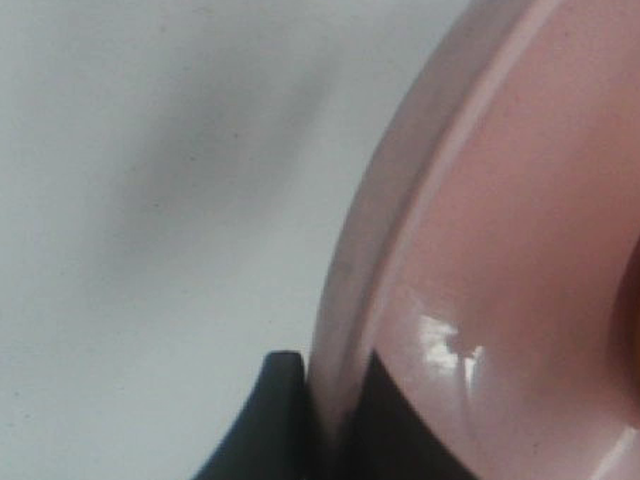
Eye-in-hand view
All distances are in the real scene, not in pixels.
Between point (x=40, y=48) and point (x=219, y=100), how far is it? Looks like 2.1 inches.
Tell me the distance between point (x=458, y=254) and point (x=269, y=212). 4.7 inches or so.
Quick one: depth of point (x=40, y=48)? Looks like 7.5 inches.
Order point (x=219, y=100) and point (x=608, y=348) by distance to the camera: which is closest? That's point (x=608, y=348).
What's the depth of point (x=269, y=212) in this frame? It's about 9.3 inches away.
